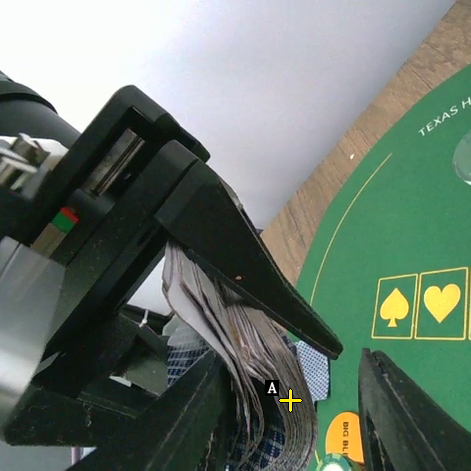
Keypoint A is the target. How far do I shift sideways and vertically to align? 0.001 meters to the left, then 0.003 meters down.
